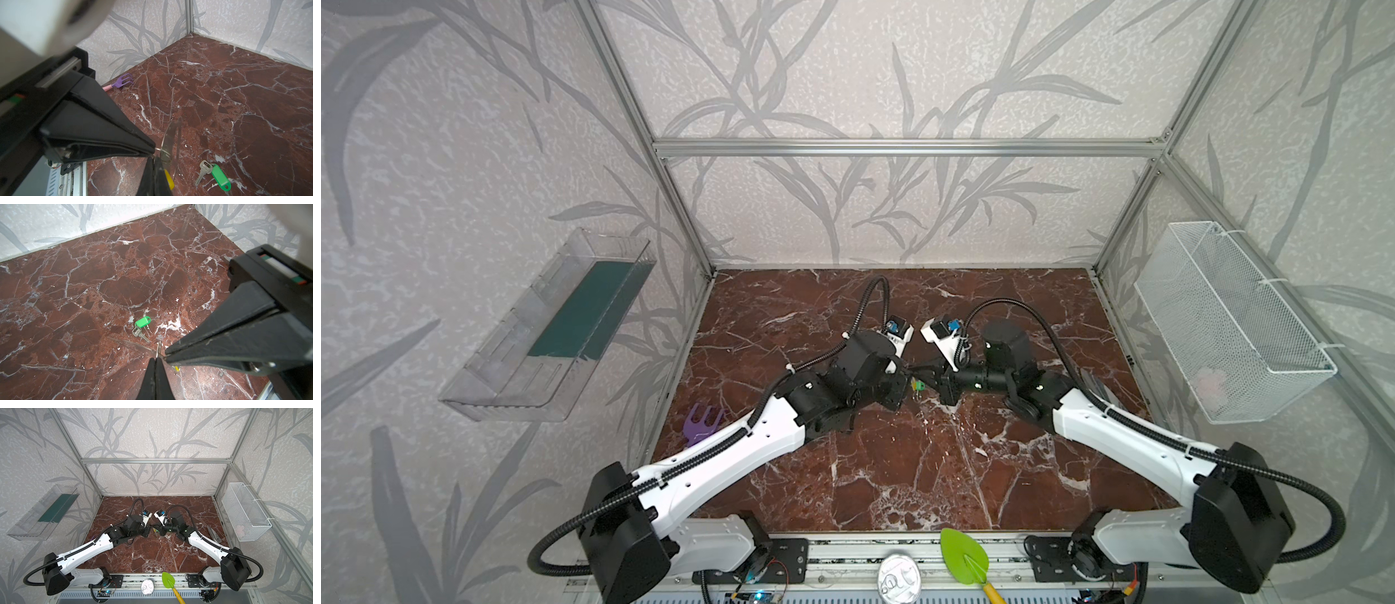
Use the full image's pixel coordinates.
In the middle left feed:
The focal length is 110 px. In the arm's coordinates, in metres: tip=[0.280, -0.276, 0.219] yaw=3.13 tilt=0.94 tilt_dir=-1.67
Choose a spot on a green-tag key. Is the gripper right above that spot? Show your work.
Green-tag key: at (141, 326)
Spot straight below the gripper: (145, 362)
Offset right in the picture ≈ -0.015 m
Offset up in the picture ≈ 0.084 m
Picture right, in the arm's axes = (cos(yaw), sin(yaw)) = (cos(3.13), sin(3.13)) = (-1.000, 0.012)
Picture up, in the arm's axes = (-sin(yaw), cos(yaw)) = (-0.012, -1.000)
Move = offset right × picture right + offset up × picture up = -0.015 × (-1.000, 0.012) + 0.084 × (-0.012, -1.000) = (0.014, -0.084) m
Target = tip + move = (0.280, -0.276) + (0.014, -0.084) = (0.294, -0.360) m
Length of the move = √(0.014² + (-0.084)²) = 0.085 m
Lined up (within 0.02 m)? 0.085 ≥ 0.02, so no
